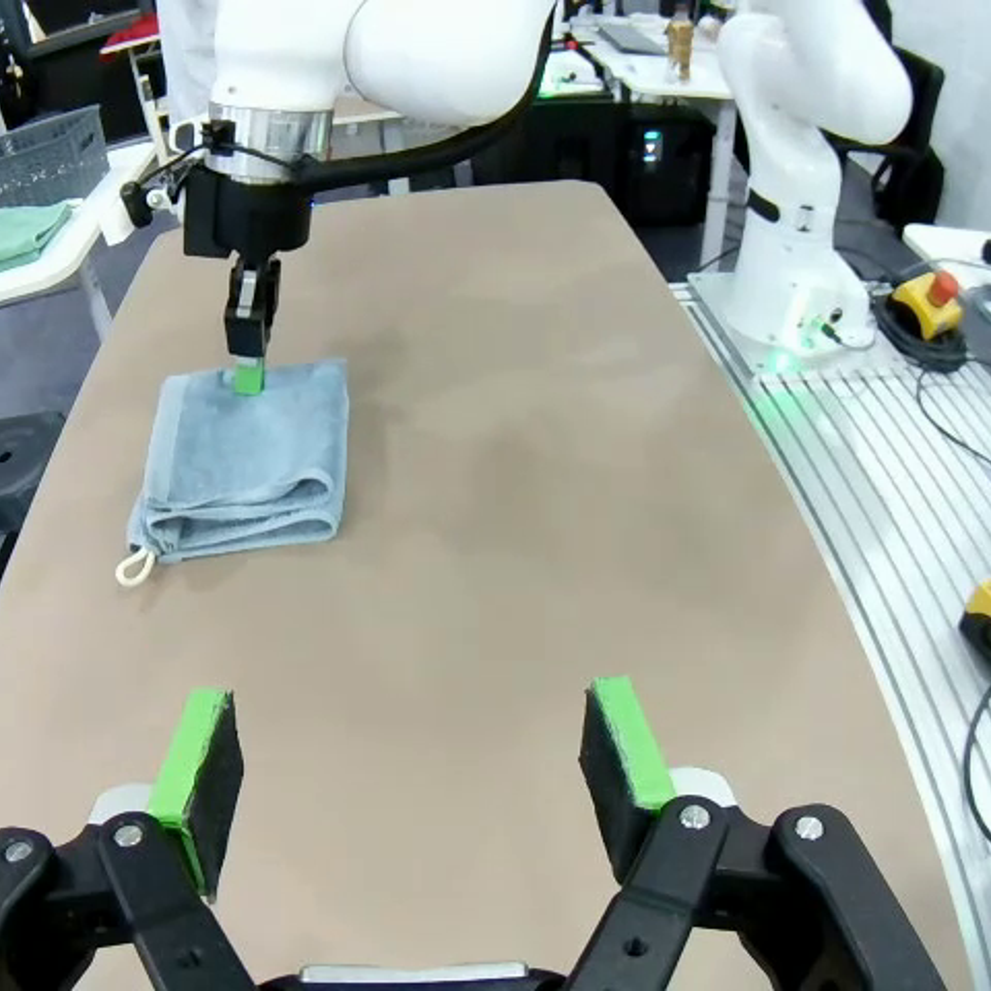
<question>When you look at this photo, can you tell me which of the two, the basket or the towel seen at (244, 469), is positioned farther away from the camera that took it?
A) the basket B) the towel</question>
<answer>A)</answer>
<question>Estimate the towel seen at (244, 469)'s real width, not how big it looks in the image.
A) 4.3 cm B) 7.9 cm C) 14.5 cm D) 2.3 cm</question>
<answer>C)</answer>
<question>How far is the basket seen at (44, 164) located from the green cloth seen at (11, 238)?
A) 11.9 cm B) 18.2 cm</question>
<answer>B)</answer>
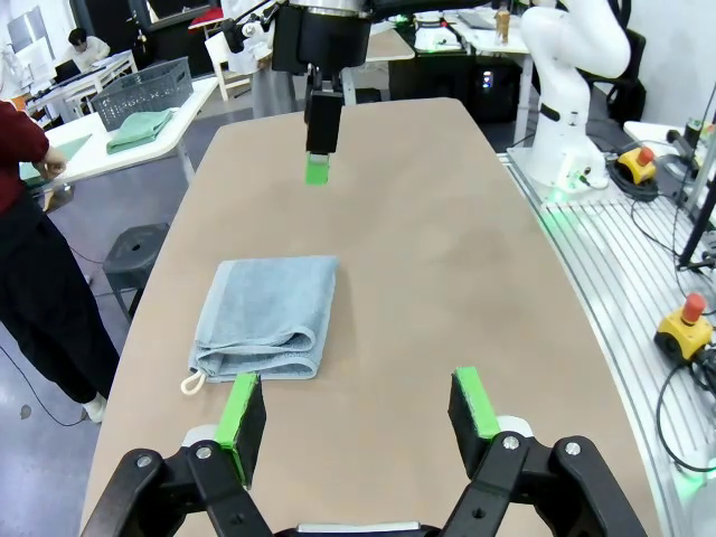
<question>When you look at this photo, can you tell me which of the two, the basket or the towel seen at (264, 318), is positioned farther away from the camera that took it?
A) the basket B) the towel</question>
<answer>A)</answer>
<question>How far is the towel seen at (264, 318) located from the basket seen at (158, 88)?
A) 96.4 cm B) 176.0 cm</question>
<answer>A)</answer>
